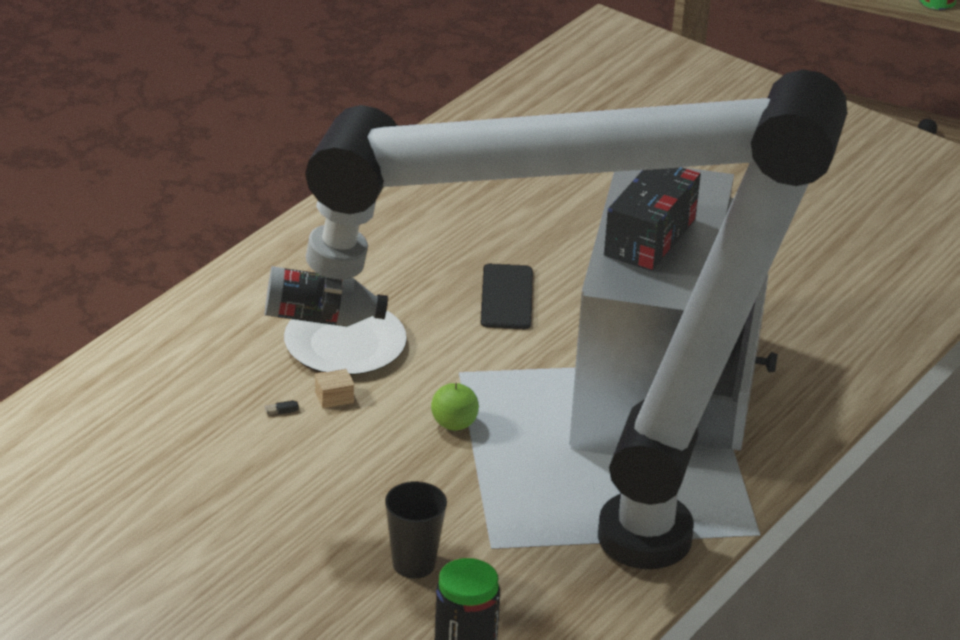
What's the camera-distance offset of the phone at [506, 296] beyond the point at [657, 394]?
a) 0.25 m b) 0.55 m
b
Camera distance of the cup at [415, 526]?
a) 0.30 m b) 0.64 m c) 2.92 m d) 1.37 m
c
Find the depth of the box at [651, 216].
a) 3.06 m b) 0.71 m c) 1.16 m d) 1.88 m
a
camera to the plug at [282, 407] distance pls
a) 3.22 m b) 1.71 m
a
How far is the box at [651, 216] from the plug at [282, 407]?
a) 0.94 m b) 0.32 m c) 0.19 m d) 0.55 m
d
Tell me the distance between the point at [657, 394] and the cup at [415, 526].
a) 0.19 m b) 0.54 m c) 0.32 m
c
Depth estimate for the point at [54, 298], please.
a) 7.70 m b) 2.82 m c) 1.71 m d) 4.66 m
d
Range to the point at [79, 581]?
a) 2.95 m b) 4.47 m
a
